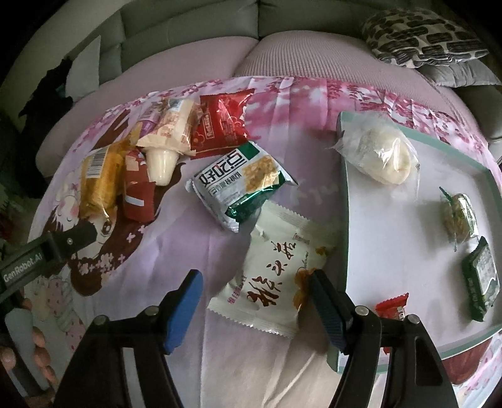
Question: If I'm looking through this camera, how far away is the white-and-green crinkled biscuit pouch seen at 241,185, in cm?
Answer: Approximately 14.5 cm.

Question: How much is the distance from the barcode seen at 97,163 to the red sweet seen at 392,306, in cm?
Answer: Straight line: 31.5 cm.

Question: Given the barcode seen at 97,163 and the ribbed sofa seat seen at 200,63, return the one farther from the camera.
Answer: That would be the ribbed sofa seat.

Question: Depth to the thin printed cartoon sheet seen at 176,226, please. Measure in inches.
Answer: About 6.6 in from the camera.

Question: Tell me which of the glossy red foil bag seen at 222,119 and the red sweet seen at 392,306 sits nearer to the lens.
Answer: The red sweet is the nearer one.

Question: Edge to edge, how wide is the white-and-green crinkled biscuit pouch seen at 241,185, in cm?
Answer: My estimate is 6.7 cm.

